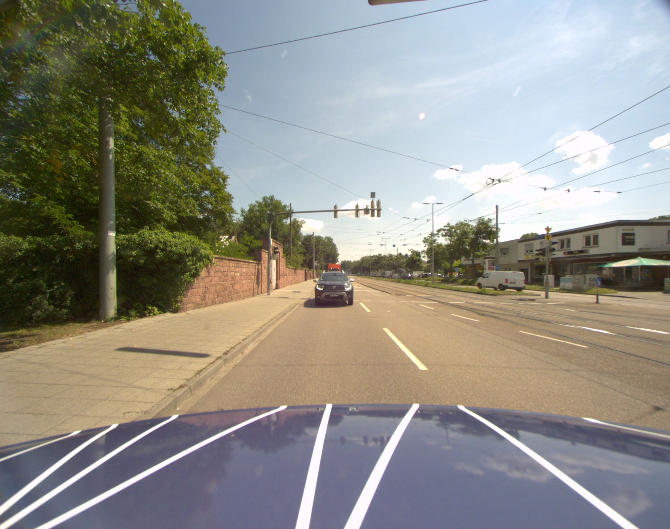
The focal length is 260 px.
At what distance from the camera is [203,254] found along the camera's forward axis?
8623mm

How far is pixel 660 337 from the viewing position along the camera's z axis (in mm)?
6979

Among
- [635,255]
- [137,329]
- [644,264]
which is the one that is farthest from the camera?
[635,255]

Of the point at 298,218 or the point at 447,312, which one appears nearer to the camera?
the point at 447,312

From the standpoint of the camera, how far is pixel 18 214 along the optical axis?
51.1ft

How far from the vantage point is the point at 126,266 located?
6.96m

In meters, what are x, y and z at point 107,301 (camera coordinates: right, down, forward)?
(-5.87, 0.97, 6.44)

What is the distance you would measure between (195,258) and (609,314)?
1636 cm

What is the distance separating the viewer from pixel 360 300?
574 inches

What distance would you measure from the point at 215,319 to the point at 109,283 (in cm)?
279

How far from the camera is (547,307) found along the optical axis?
13244mm

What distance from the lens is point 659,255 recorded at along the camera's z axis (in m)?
25.8

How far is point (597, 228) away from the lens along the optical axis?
94.4 feet

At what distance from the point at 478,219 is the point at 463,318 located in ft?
126

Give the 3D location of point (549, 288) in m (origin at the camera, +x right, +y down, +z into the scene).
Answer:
(22.81, 2.59, 27.72)

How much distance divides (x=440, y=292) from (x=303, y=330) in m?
18.9

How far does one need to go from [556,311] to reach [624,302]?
10.5 m

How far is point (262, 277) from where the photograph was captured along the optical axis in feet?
54.7

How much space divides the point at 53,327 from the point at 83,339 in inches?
85.1

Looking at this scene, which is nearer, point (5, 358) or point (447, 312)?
point (5, 358)

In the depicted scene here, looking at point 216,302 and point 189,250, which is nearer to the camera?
point 189,250

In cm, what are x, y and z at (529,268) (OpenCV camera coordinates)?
(3037, 68, 4076)

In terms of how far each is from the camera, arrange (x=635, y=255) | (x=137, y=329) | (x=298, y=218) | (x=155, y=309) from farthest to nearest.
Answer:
(x=298, y=218), (x=635, y=255), (x=155, y=309), (x=137, y=329)
